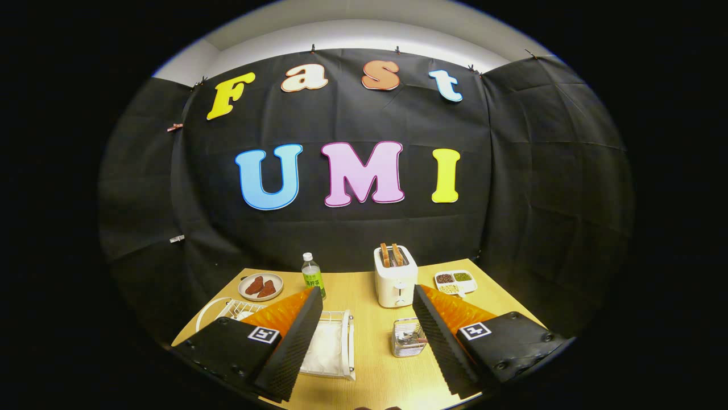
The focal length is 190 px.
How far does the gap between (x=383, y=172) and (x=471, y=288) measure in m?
0.654

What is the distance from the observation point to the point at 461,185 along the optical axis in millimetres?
885

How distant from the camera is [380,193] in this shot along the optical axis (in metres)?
0.807

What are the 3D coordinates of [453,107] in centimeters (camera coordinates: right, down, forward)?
(45.8, -65.5, 78.9)

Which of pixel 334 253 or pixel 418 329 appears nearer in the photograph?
pixel 418 329

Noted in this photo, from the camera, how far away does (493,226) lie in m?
0.936

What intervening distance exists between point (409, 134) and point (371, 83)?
36.5cm

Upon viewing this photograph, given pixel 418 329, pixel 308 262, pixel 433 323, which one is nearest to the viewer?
pixel 433 323

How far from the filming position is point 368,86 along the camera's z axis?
0.705 m

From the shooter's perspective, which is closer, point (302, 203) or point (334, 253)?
point (302, 203)

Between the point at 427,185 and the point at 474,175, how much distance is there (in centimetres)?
30.8

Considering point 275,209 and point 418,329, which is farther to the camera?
point 275,209

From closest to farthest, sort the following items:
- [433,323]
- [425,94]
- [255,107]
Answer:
[433,323], [255,107], [425,94]

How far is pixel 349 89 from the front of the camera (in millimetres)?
691

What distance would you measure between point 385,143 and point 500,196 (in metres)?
0.733

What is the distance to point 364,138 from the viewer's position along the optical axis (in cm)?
75.0

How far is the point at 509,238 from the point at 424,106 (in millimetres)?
942

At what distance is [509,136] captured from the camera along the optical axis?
74.6cm

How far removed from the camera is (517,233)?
2.577 ft

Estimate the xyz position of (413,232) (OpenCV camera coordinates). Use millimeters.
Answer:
(216, 111, 881)

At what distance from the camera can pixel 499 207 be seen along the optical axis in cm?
89.3

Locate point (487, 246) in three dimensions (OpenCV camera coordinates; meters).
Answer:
(0.738, 0.241, 0.976)

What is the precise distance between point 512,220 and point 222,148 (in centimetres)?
157.1
